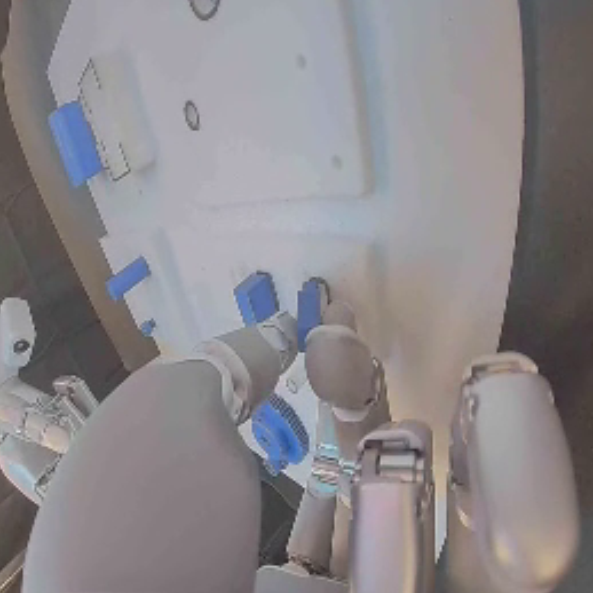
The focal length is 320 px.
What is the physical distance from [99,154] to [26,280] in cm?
97.0

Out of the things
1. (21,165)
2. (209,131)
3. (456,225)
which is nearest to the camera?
(456,225)

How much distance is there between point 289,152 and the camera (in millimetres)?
122

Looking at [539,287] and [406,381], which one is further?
[406,381]

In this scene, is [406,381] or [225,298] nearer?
[406,381]

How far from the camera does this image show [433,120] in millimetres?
90

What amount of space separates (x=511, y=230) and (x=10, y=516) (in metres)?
1.504

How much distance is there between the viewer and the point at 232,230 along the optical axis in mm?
174

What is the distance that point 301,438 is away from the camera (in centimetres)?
22.2

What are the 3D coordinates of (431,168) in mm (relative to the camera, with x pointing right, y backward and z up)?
(43, -97, 35)

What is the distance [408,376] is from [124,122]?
20.6 centimetres

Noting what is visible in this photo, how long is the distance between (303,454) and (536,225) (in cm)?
19.9

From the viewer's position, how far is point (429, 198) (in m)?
0.101

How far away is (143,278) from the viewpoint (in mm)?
254

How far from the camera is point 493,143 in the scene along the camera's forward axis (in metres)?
0.081

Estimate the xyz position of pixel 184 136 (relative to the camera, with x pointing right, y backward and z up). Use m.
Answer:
(-0.059, -0.161, 0.073)

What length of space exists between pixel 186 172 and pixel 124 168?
0.052 meters

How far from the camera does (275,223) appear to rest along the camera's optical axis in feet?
0.495

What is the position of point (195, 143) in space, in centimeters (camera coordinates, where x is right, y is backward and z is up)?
(-5.1, -15.6, 6.7)

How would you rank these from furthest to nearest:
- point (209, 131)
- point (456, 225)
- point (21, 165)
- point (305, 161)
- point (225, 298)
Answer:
1. point (21, 165)
2. point (225, 298)
3. point (209, 131)
4. point (305, 161)
5. point (456, 225)

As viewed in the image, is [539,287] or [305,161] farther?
[305,161]

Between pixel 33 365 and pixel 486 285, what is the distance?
4.222 feet

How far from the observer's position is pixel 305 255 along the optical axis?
0.467 ft
